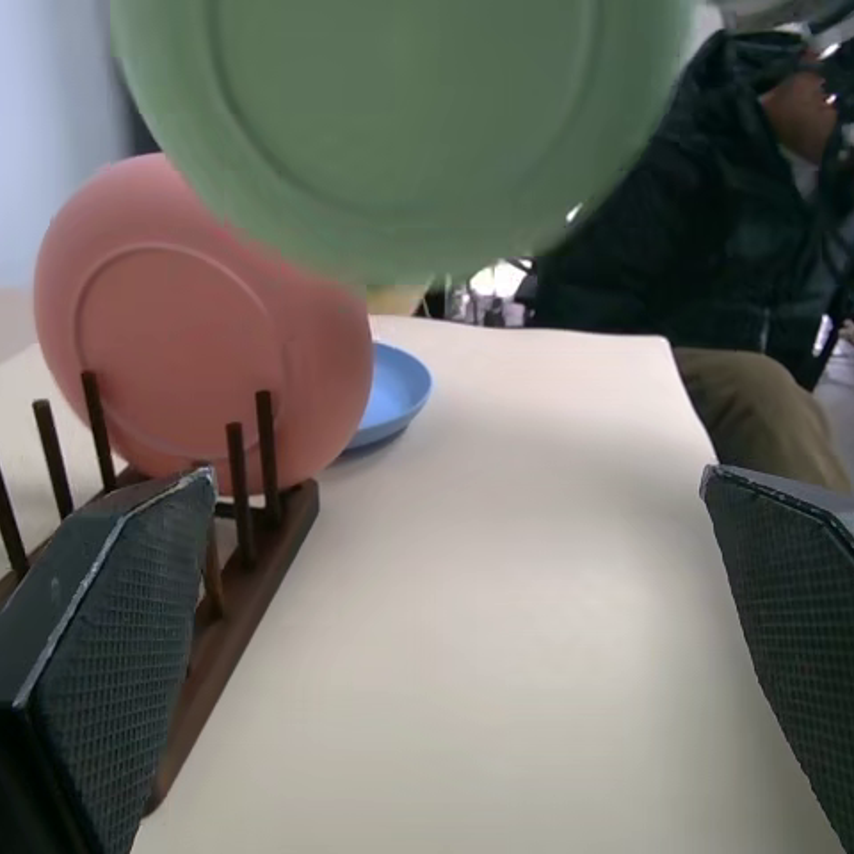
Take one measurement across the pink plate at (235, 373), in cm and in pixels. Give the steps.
True size ~ 18.0 cm
Edges: (46, 237), (342, 450)
Size in the image = sqrt((342 - 46)**2 + (450 - 237)**2) = 365 px
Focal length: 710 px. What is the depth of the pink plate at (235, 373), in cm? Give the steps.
Depth = focal length * true size / size in the image = 710 * 18.0 / 365 = 35.0 cm
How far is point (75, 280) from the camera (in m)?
0.34
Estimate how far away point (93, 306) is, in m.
0.35
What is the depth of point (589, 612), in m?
0.34
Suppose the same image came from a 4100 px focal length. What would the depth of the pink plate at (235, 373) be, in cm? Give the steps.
Depth = focal length * true size / size in the image = 4100 * 18.0 / 365 = 202.2 cm
